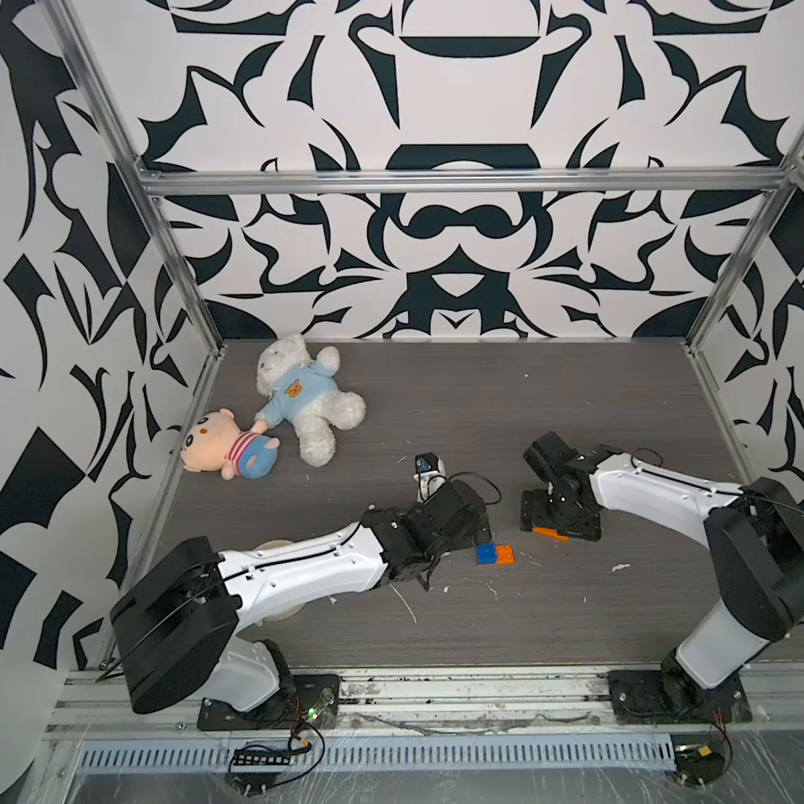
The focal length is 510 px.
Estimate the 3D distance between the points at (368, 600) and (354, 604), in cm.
2.4
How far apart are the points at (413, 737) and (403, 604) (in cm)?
18.7
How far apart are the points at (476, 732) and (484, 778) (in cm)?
5.4
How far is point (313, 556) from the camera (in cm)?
50.9
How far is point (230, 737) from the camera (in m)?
0.725
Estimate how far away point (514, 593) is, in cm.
85.9
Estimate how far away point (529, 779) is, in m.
0.695
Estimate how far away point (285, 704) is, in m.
0.653
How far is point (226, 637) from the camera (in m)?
0.417
